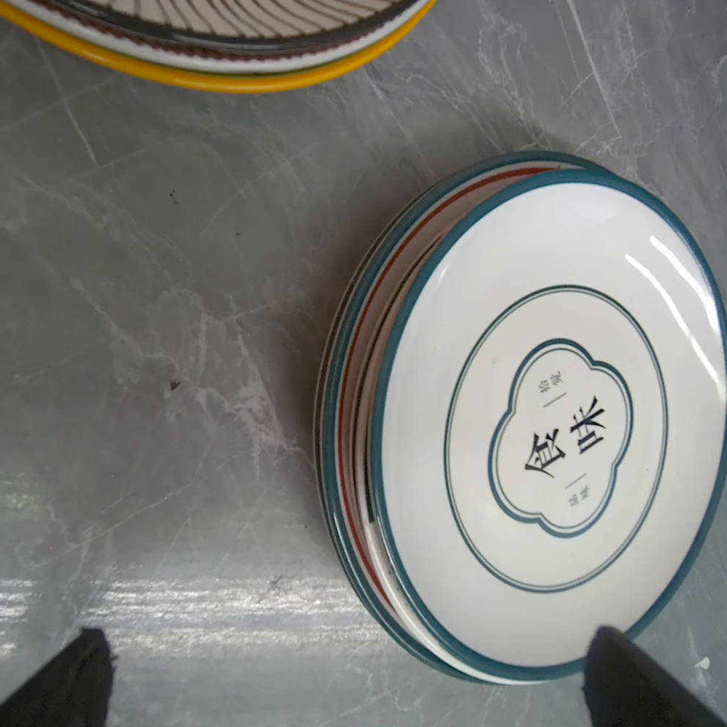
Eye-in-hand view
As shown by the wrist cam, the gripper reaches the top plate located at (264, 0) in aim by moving up.
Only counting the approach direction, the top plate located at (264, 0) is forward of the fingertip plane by 4.2 inches.
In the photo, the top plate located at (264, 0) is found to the left of the gripper.
